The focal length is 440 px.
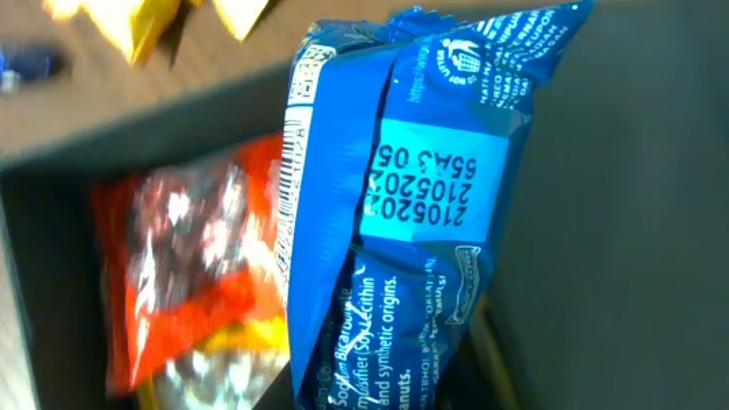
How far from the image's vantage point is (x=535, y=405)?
227 mm

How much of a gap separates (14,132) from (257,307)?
0.655 feet

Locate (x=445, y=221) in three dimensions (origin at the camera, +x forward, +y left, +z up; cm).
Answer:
(6.4, -1.2, -0.2)

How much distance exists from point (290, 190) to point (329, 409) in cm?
3.5

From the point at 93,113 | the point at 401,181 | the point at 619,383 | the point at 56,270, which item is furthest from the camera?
the point at 93,113

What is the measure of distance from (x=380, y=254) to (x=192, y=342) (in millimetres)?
182

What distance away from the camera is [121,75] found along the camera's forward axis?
273mm

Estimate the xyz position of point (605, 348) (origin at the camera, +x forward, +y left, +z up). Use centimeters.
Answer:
(22.8, -12.7, -7.5)

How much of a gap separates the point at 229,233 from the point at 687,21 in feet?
0.899

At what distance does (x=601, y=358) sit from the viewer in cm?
22.7

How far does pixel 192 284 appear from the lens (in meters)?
0.212

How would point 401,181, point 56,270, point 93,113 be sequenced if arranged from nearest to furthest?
point 401,181 → point 56,270 → point 93,113

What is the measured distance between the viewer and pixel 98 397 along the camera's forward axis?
0.676 feet

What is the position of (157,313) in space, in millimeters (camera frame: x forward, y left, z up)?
(208, 98, -52)

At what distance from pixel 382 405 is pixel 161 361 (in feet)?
0.581

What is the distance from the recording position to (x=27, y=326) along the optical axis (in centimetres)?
18.0

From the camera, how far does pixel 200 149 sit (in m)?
0.234

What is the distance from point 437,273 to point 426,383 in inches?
0.72

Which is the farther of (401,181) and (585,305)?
(585,305)

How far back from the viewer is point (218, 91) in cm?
18.4

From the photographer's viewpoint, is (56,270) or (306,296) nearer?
(306,296)

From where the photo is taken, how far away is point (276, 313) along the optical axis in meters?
0.217

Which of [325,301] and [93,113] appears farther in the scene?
[93,113]
